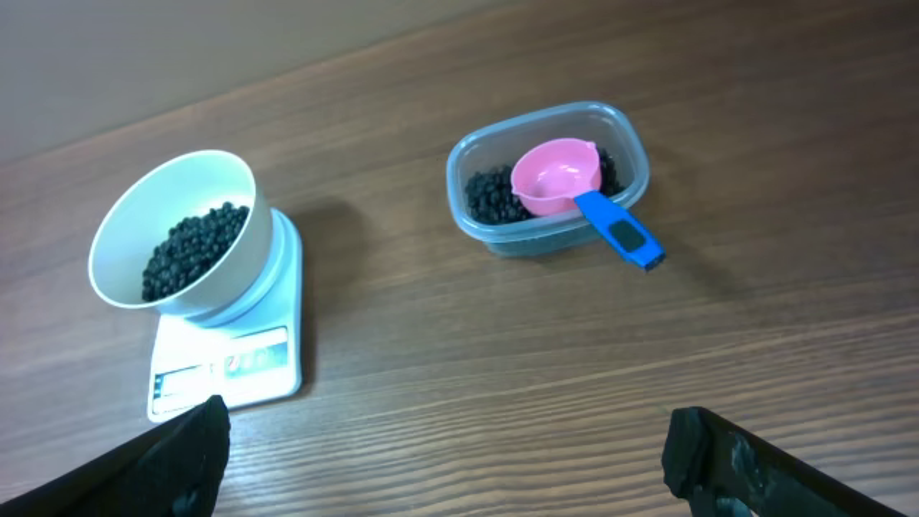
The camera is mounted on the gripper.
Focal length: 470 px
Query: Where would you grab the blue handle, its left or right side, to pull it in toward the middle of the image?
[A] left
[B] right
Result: A
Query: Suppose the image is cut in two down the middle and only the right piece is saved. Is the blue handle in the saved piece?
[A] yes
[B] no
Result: A
